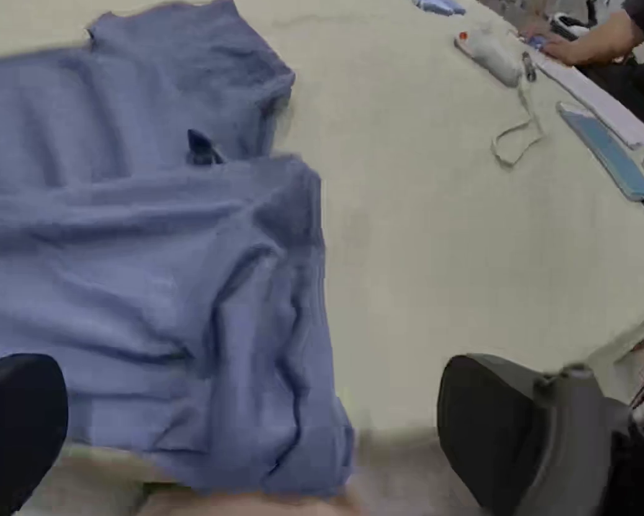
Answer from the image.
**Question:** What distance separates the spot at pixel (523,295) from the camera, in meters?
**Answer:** about 0.196 meters

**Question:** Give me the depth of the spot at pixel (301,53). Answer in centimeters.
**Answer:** about 31.6 centimeters

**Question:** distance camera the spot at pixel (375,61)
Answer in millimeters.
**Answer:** about 334 millimeters

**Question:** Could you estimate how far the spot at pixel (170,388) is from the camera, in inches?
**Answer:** about 5.3 inches

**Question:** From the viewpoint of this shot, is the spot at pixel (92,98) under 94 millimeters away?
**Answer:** nope

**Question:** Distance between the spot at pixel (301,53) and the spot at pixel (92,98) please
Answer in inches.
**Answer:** about 8.3 inches

